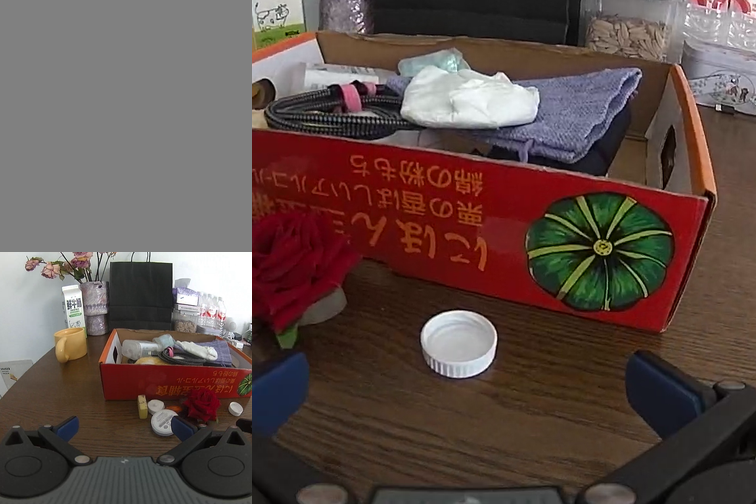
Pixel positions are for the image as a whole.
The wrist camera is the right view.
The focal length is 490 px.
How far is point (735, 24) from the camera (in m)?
0.493
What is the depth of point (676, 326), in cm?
20.8
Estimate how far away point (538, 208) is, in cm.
18.6
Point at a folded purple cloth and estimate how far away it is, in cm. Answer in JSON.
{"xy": [573, 106], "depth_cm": 25.5}
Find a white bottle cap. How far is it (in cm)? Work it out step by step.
Pixel: (460, 345)
Endpoints: (420, 345), (497, 345)
Size in pixels = 497 - 420 = 77 px
True size ~ 3.0 cm
Distance = focal length * true size / size in pixels = 490 * 3.0 / 77 = 19.1 cm
